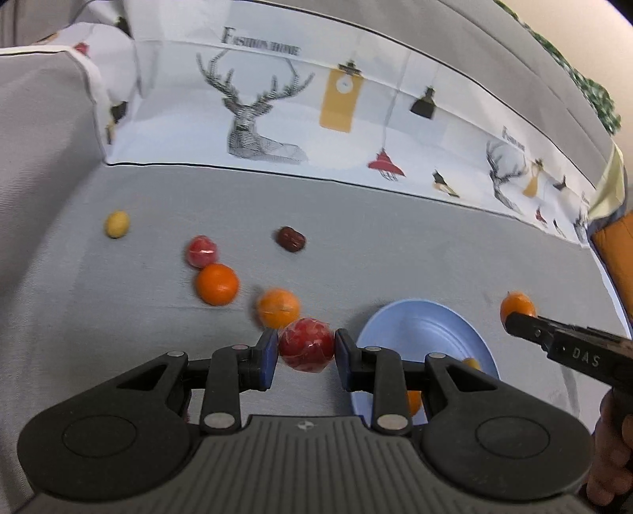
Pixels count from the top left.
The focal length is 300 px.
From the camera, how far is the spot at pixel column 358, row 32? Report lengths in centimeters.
37.0 centimeters
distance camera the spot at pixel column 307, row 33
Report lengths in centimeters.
36.3 centimeters
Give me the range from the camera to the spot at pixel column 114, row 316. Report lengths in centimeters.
21.4 centimeters
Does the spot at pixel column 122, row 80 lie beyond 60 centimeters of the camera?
no
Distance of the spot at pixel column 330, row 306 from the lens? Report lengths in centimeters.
29.7 centimeters
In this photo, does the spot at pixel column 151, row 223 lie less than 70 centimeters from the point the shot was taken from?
yes
